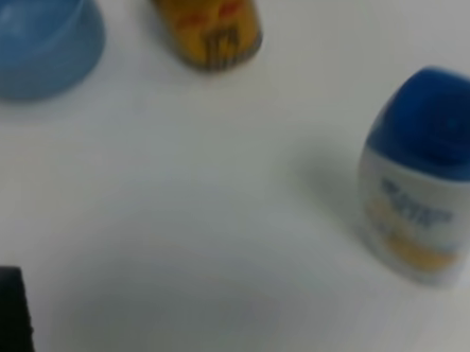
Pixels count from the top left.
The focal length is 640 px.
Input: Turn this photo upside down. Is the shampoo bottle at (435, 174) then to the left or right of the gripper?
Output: left
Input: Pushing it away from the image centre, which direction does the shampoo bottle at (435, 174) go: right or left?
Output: right
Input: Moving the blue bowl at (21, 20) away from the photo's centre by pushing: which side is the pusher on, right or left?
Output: right
